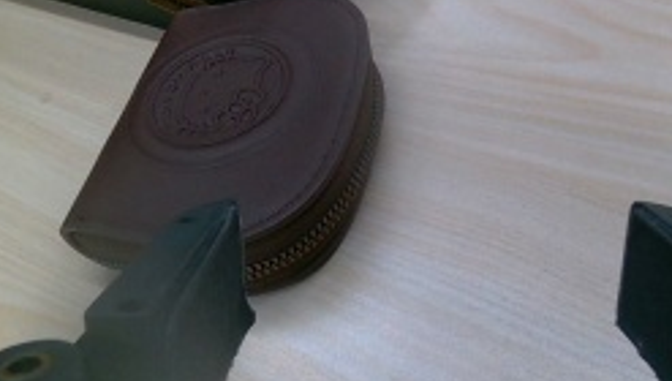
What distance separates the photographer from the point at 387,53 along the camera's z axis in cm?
22.1

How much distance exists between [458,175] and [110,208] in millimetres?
104

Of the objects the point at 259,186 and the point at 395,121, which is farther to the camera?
the point at 395,121

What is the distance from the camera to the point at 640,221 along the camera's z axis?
0.291ft

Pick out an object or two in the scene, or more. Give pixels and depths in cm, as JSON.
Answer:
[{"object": "brown leather zip pouch", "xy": [240, 121], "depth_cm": 18.0}]

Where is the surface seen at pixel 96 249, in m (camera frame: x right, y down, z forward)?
(-0.070, 0.017, 0.178)

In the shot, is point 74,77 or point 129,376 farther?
point 74,77

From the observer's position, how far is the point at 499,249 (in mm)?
164

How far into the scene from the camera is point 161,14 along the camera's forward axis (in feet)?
0.84

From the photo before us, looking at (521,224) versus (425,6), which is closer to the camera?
(521,224)

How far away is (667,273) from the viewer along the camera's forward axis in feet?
0.27

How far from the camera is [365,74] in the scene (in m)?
0.18

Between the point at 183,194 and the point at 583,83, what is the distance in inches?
5.11

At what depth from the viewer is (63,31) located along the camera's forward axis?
28.8 cm

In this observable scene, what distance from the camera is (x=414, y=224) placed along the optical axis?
0.18 meters

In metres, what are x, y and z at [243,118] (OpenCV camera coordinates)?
(-0.027, -0.022, 0.180)

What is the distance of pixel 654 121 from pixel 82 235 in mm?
174

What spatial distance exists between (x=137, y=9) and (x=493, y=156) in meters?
0.17
